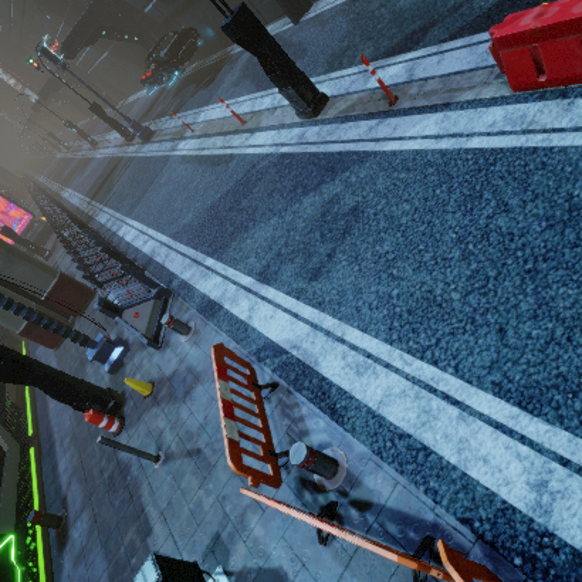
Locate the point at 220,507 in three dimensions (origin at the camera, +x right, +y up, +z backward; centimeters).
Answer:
(-90, -276, -569)

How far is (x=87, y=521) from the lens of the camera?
7.68m

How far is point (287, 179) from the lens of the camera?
9203 millimetres

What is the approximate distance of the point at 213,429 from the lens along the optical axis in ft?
21.7

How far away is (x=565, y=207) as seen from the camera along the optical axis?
4614 mm

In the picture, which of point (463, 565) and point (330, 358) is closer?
point (463, 565)

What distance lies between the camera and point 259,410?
5.66 meters

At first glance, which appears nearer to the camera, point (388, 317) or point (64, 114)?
point (388, 317)

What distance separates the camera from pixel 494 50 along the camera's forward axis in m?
5.85

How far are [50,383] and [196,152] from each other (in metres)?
9.08

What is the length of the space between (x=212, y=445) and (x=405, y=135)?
18.1 feet

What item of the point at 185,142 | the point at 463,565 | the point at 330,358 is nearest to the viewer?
the point at 463,565

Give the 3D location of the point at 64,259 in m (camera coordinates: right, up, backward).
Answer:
(-10.40, 1.44, -20.67)

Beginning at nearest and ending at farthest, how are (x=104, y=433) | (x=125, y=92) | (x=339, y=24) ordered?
(x=104, y=433) < (x=339, y=24) < (x=125, y=92)

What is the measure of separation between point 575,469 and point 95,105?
2511 centimetres

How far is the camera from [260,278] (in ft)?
26.0

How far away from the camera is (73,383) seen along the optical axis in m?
8.43

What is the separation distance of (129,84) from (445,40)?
3085 cm

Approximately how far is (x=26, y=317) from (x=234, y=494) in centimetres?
623

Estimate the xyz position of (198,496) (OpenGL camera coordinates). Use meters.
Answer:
(-1.27, -2.80, -6.09)

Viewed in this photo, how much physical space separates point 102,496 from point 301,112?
843cm

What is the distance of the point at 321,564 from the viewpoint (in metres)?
4.37

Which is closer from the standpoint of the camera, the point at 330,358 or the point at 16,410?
the point at 330,358
